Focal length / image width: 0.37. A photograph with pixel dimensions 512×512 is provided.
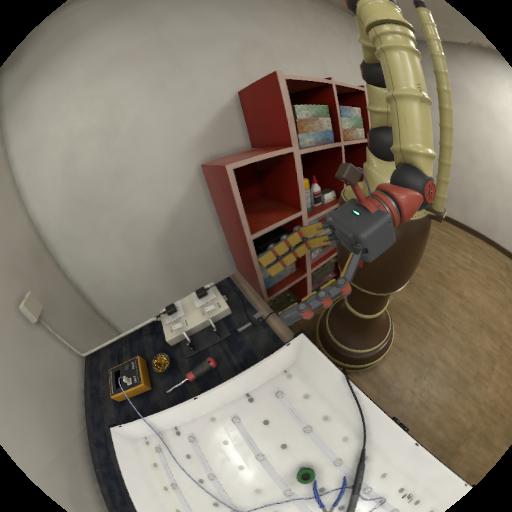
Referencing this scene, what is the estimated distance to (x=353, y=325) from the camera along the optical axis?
88.5 cm

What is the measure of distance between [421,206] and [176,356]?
0.73 m

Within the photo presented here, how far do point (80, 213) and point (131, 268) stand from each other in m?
0.42

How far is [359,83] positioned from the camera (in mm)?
1065

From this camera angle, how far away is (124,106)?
21.28 inches

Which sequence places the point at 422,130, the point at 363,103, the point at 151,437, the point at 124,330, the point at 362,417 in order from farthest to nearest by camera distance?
the point at 124,330 > the point at 363,103 > the point at 151,437 > the point at 362,417 > the point at 422,130

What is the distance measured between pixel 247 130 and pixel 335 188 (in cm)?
61.7

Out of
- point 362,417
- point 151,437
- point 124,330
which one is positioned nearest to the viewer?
point 362,417

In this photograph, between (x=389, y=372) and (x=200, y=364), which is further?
(x=389, y=372)

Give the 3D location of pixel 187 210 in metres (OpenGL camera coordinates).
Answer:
(-0.366, 0.243, -0.961)

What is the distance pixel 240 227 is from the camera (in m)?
0.80

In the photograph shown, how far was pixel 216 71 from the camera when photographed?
0.65 metres

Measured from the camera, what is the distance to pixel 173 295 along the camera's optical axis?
1.14m

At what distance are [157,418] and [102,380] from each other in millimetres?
386

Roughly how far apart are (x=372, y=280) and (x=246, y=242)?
0.53 metres

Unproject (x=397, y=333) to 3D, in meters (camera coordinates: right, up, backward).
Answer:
(1.019, -0.558, -1.036)

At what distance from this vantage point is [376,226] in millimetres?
198

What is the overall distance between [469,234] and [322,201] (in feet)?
8.61

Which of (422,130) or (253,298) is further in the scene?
(253,298)

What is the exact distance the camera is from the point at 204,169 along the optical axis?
86.0 centimetres

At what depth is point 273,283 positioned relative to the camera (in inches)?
43.82

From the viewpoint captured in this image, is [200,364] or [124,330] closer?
[200,364]

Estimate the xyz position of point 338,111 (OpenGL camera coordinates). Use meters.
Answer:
(0.423, 0.740, -0.721)
